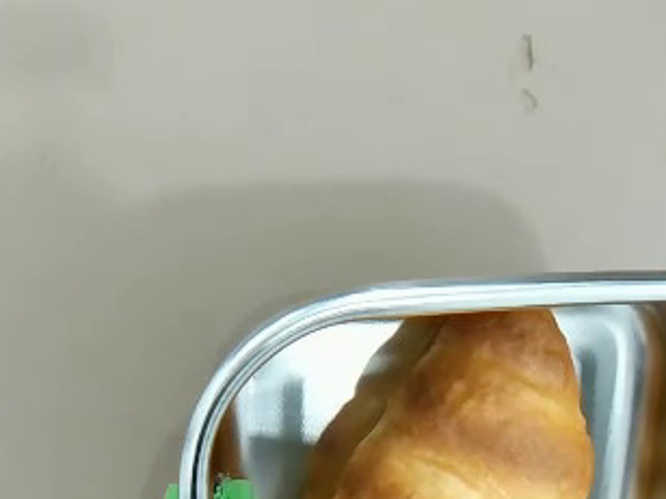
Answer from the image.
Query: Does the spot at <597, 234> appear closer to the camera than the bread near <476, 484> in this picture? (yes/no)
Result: No.
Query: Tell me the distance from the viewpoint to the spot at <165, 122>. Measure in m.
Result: 0.20 m.
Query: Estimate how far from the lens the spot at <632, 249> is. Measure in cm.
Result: 24 cm.
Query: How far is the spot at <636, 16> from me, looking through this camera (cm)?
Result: 23 cm.
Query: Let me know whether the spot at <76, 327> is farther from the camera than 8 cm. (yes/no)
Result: Yes.
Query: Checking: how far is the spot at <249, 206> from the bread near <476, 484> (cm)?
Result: 9 cm.
